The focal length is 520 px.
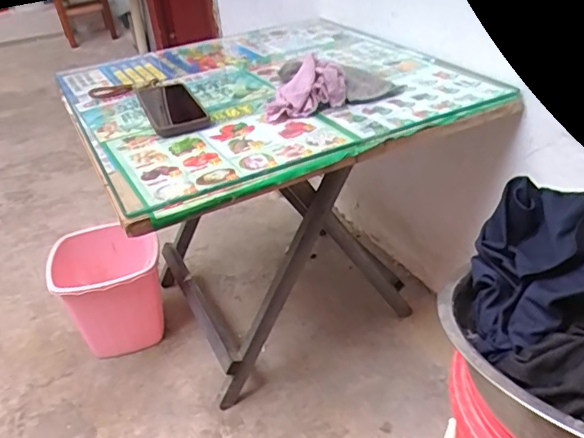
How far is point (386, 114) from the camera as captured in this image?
735 mm

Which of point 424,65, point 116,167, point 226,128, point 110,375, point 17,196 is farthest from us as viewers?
point 17,196

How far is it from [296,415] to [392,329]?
27.9 cm

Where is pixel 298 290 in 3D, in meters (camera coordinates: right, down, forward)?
(0.014, 0.158, 1.149)

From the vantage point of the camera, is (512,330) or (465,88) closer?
(512,330)

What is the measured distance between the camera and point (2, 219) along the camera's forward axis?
1.439m

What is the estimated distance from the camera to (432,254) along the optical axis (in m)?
1.115

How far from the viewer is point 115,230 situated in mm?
1078

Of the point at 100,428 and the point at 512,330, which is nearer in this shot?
the point at 512,330

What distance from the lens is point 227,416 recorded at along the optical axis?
0.924 m

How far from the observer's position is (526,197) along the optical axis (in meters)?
0.545

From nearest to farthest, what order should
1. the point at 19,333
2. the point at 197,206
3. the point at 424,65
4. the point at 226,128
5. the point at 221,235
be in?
1. the point at 197,206
2. the point at 226,128
3. the point at 424,65
4. the point at 19,333
5. the point at 221,235

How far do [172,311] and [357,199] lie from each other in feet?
1.724

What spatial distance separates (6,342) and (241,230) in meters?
0.592

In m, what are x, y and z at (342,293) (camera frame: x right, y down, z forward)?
(0.114, 0.167, 1.172)

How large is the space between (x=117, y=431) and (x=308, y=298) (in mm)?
457

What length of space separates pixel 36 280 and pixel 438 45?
3.320ft

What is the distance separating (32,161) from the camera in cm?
164.4

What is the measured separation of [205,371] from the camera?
100.1cm

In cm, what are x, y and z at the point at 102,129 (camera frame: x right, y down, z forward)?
(-27.6, -12.9, 75.8)

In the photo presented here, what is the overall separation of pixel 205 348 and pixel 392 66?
639 millimetres

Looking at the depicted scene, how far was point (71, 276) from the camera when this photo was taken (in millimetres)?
1076

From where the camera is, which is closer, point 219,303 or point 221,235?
point 219,303
